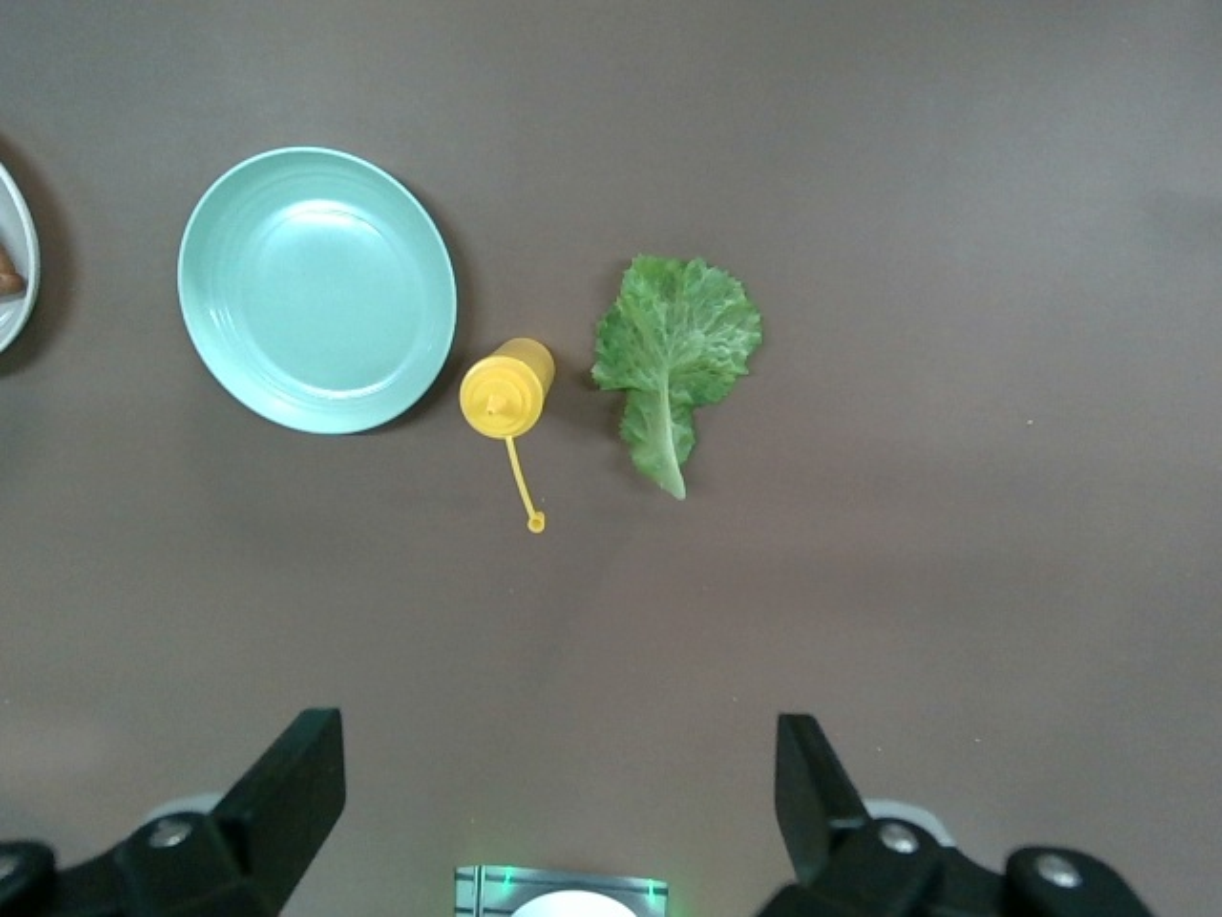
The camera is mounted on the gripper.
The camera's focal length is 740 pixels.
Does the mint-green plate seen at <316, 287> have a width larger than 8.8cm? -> yep
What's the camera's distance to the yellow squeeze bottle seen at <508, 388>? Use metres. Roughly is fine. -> 0.41
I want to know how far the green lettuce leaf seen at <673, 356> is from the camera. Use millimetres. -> 535
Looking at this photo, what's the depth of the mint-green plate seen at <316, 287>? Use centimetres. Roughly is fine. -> 54
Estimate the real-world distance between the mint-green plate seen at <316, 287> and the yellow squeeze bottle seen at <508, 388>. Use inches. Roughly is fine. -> 9
